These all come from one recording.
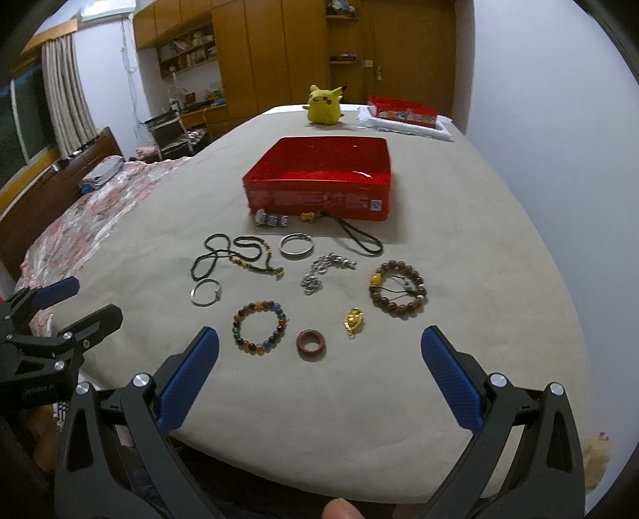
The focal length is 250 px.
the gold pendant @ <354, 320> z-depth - 257 mm
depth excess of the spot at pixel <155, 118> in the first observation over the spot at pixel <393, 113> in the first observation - 967 mm
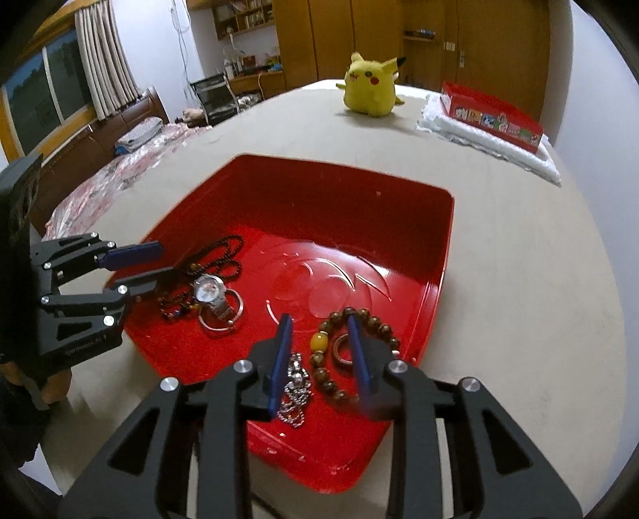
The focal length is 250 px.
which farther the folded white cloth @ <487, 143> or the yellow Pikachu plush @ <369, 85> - The yellow Pikachu plush
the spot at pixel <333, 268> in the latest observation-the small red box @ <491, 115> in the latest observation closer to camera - The spot at pixel <333, 268> in the latest observation
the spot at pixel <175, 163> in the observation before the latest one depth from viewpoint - 1613 mm
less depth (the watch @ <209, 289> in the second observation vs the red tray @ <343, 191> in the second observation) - The watch
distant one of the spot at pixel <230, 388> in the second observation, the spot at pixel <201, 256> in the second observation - The spot at pixel <201, 256> in the second observation
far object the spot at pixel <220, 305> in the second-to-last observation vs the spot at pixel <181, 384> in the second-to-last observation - The spot at pixel <220, 305> in the second-to-last observation
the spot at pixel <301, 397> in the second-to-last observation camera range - 207 mm
